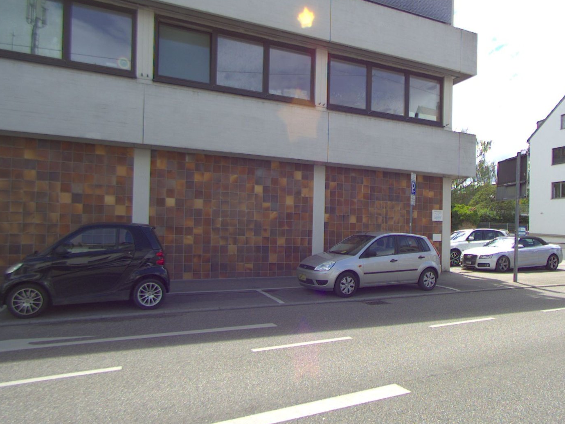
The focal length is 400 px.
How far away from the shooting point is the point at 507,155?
12717mm

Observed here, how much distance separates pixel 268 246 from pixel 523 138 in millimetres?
38959

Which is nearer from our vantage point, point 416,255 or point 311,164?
point 416,255

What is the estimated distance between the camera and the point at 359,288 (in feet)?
31.3

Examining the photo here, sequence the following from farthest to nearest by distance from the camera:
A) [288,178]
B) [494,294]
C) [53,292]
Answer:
1. [288,178]
2. [494,294]
3. [53,292]

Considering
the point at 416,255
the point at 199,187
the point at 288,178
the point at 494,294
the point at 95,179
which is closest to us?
the point at 494,294

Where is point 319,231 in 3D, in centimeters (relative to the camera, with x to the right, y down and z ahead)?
(120, 61, 1296)

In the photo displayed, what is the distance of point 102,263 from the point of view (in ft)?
24.3

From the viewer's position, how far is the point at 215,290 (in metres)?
9.16

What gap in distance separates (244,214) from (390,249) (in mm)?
4622

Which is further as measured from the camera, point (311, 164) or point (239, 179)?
point (311, 164)

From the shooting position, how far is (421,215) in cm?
1432

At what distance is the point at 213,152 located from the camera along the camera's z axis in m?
11.9

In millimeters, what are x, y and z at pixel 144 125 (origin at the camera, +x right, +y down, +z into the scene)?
(-3511, -2109, 10746)

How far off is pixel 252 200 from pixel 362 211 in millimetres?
3838

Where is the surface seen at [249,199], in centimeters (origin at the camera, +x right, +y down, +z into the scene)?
(-96, -34, 1222)

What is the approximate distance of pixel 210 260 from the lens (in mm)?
11811

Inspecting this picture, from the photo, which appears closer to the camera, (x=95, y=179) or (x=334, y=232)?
(x=95, y=179)

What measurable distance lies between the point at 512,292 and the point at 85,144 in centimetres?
1130

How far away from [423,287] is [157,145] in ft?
26.1

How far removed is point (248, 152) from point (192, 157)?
164 cm

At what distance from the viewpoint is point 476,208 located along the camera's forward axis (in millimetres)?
54998

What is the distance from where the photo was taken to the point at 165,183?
1147cm
